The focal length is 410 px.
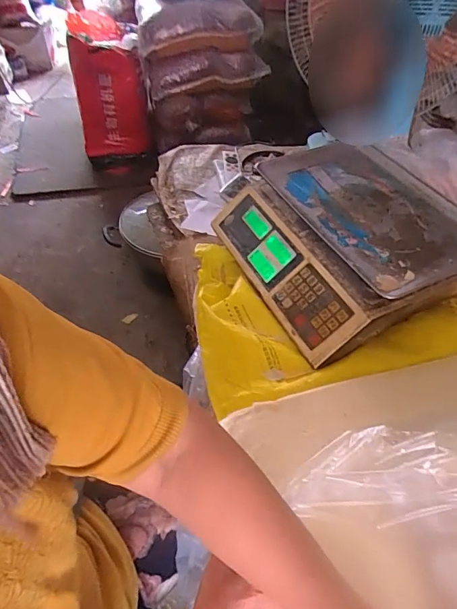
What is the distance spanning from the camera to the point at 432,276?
0.537 m

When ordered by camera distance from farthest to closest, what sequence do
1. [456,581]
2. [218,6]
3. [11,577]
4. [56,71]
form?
1. [56,71]
2. [218,6]
3. [456,581]
4. [11,577]

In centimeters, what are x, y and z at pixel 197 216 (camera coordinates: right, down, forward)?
(-6.2, -17.9, 83.2)

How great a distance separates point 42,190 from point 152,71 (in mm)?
648

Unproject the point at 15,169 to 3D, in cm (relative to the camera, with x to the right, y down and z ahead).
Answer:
(-91.8, -58.2, 176.0)

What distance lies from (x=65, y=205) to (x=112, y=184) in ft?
0.987

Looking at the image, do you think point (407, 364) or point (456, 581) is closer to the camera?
point (456, 581)

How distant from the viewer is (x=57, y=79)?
238.2 cm

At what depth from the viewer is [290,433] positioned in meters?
0.468

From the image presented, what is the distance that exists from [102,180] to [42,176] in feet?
0.841

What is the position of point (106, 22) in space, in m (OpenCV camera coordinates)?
(-0.501, -1.155, 1.675)

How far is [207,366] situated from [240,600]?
277 mm

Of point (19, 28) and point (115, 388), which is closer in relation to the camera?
point (115, 388)

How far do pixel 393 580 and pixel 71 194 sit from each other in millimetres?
1671

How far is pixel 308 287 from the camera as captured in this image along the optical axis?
22.89 inches

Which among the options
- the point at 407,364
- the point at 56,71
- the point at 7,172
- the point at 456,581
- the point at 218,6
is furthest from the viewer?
the point at 56,71

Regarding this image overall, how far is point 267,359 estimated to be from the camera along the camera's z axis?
1.824ft

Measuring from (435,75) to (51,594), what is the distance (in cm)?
104.4

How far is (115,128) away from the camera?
1.646 meters

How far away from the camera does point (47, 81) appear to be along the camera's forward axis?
2424 millimetres

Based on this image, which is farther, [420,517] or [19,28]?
[19,28]

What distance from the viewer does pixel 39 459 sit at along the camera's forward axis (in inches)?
8.92

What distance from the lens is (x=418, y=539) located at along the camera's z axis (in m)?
0.324
